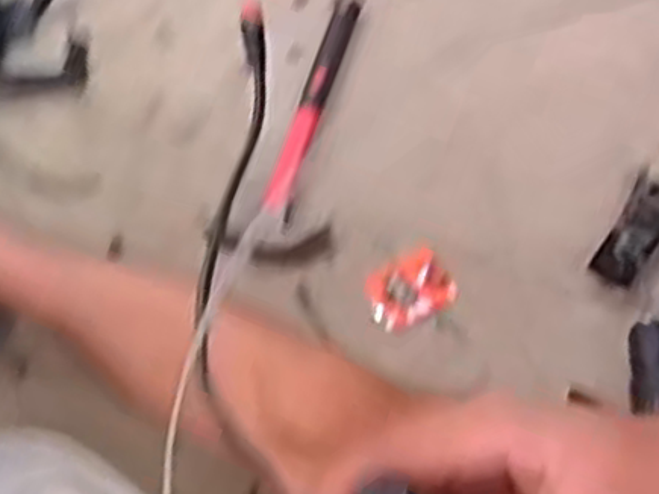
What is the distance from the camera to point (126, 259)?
2.737 ft

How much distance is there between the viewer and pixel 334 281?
871 millimetres

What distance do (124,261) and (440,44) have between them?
1.140ft

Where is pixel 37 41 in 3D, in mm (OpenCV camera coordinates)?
(-274, -193, 932)

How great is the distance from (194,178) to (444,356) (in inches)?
9.87

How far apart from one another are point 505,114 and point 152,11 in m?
0.34

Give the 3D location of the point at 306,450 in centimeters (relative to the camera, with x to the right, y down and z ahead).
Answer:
(-1.2, 10.7, 54.9)

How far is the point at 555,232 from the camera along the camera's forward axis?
0.82 m

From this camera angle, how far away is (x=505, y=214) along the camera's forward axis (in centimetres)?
83.0

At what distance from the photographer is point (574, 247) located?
2.693 ft

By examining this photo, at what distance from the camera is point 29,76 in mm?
921

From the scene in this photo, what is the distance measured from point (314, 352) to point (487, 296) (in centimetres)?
26.8

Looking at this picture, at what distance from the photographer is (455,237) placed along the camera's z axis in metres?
0.82

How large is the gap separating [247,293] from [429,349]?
150 mm

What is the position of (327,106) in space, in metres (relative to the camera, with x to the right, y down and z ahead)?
(-0.002, -0.122, 0.874)

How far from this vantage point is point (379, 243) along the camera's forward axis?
866 mm

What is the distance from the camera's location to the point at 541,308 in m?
0.81

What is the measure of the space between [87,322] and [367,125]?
31.0 centimetres
